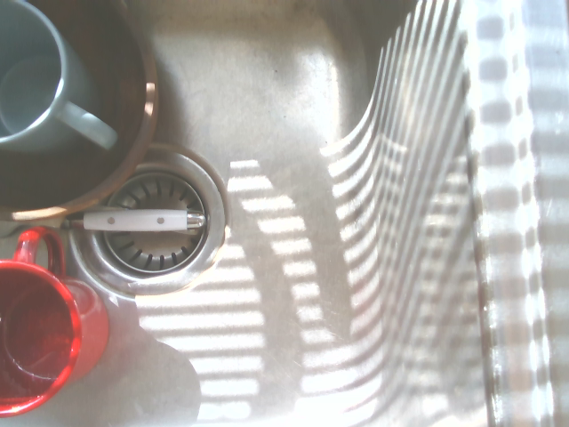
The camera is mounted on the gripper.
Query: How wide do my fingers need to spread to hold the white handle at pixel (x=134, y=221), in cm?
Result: 1.6 cm
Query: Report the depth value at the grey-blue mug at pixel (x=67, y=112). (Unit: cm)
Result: 31.7 cm
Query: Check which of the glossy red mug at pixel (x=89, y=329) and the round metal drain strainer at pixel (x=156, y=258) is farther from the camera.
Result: the round metal drain strainer
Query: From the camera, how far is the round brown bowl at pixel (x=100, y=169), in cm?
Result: 37.3 cm
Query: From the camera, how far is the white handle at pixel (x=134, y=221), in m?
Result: 0.394 m
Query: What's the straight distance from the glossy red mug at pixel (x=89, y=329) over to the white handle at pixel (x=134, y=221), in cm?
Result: 8.8 cm
